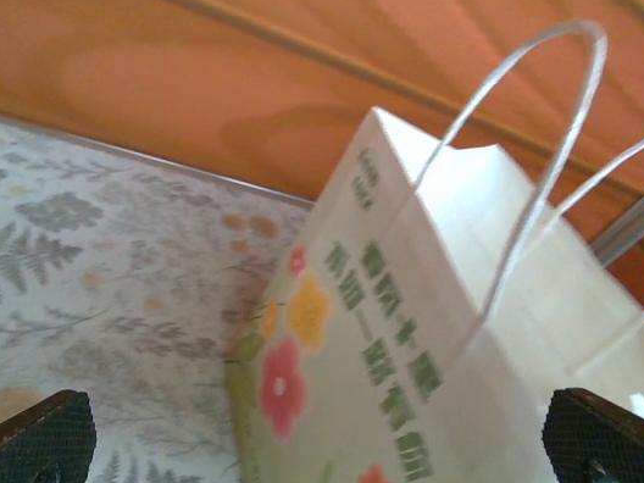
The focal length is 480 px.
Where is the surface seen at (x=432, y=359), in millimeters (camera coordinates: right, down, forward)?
(46, 49, 197)

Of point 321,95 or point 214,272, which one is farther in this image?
point 321,95

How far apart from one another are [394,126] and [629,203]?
0.757 metres

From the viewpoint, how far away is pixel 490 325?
0.173m

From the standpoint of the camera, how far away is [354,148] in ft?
0.910

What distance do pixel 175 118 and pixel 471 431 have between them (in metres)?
0.516

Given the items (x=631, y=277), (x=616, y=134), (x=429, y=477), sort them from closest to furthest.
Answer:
(x=429, y=477), (x=616, y=134), (x=631, y=277)

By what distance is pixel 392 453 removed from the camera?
0.214 meters

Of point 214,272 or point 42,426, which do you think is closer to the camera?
point 42,426

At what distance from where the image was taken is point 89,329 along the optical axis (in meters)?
0.381

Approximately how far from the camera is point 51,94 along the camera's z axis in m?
0.529

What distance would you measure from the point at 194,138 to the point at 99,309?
0.912 ft

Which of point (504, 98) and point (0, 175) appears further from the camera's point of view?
point (504, 98)

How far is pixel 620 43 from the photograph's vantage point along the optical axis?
24.28 inches

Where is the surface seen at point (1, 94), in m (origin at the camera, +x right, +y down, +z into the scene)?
(-0.357, -0.164, 0.518)

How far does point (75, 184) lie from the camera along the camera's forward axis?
0.483 metres

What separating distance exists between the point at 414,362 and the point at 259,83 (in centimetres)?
45.1

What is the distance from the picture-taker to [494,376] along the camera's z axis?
0.166 metres

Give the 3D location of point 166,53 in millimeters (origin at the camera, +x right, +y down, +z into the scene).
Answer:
(-173, -209, 524)

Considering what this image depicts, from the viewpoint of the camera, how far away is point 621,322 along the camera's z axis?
0.245 metres

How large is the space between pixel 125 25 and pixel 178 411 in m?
0.396

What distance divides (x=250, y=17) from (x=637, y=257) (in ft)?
2.476

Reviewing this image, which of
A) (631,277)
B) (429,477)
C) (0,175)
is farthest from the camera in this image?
(631,277)
